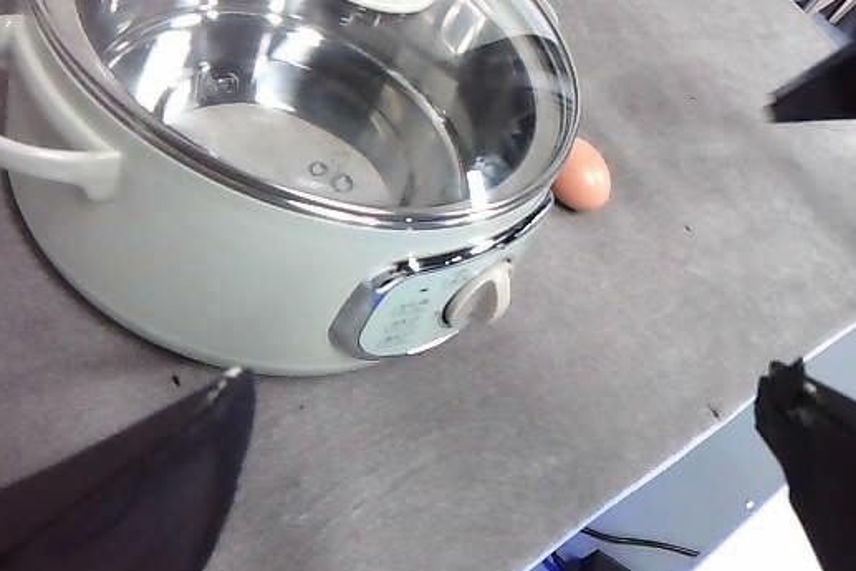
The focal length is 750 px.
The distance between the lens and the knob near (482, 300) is 0.337 m.
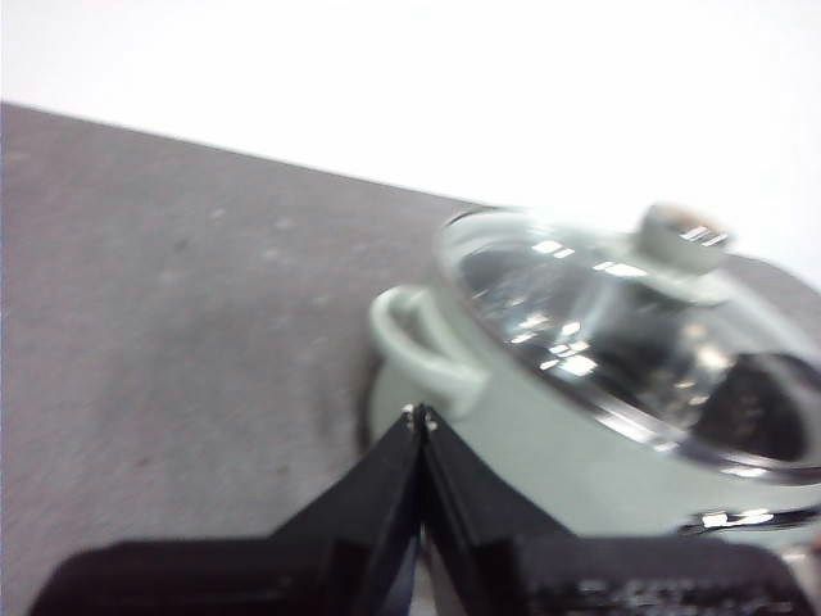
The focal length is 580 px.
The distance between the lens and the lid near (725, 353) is 0.379 m.
